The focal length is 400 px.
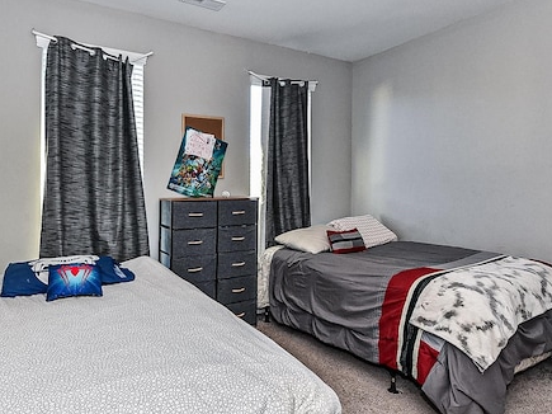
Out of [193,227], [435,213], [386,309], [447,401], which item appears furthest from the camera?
[435,213]

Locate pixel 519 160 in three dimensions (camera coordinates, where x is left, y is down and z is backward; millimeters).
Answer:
(-1848, -360, -3305)

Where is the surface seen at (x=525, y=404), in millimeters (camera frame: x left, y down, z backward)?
(-1407, 1124, -2491)

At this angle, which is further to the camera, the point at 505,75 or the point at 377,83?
the point at 377,83

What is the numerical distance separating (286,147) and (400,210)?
1.31 metres

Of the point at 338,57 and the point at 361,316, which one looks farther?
the point at 338,57

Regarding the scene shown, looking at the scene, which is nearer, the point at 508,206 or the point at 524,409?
the point at 524,409

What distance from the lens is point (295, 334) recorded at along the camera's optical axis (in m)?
3.43

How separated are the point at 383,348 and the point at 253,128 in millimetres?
2255

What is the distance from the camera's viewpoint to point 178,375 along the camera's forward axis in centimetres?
119

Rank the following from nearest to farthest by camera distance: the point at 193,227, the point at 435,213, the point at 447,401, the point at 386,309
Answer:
1. the point at 447,401
2. the point at 386,309
3. the point at 193,227
4. the point at 435,213

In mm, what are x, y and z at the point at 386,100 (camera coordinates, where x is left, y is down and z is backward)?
(-1120, -1100, -4279)

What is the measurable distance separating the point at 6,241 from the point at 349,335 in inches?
97.6

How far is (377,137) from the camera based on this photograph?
173 inches

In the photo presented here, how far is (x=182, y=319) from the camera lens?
1.66m

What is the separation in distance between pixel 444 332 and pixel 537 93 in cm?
207

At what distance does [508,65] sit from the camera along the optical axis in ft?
11.0

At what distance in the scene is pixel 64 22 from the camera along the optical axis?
280 cm

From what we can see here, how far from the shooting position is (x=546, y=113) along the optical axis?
3154mm

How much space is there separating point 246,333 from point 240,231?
1.83m

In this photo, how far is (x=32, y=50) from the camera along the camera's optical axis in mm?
2687

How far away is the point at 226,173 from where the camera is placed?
370cm

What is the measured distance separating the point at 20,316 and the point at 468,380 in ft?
7.01
